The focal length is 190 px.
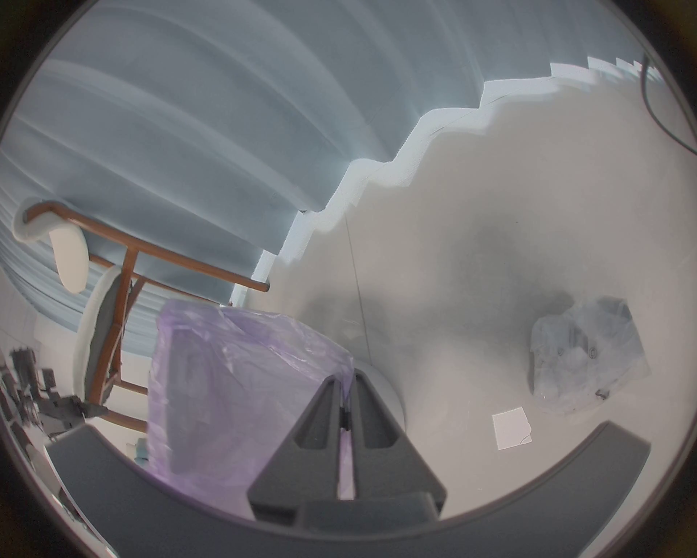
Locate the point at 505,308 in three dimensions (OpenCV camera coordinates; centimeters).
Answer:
(17.6, 3.2, 17.0)

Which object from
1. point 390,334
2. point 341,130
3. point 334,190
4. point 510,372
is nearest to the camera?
point 510,372

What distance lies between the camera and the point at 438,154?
30.1 centimetres

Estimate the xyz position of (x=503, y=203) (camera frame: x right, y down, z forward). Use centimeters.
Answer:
(21.4, -10.5, 20.0)

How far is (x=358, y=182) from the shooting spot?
17.08 inches

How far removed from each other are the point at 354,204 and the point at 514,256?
0.329 metres

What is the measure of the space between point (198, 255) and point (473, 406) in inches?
28.16

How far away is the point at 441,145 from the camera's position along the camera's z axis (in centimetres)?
30.2

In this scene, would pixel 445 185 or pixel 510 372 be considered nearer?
pixel 510 372

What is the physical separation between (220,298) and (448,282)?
0.801m

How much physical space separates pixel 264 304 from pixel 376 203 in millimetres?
417

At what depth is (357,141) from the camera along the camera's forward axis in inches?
12.61

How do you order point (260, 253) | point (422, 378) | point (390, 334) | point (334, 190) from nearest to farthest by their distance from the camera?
point (422, 378) → point (390, 334) → point (334, 190) → point (260, 253)

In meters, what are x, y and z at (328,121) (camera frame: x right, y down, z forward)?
(-0.038, -0.315, 0.305)

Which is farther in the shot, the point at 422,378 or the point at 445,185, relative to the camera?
the point at 445,185

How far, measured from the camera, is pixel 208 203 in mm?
356

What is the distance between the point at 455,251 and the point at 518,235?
0.283ft

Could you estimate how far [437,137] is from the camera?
0.316 m

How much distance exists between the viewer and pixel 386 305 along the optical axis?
27.4 cm

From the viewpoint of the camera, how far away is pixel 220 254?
52.5cm

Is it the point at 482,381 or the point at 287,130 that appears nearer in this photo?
the point at 482,381

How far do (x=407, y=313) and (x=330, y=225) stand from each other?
0.955 feet

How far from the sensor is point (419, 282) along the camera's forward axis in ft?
0.828
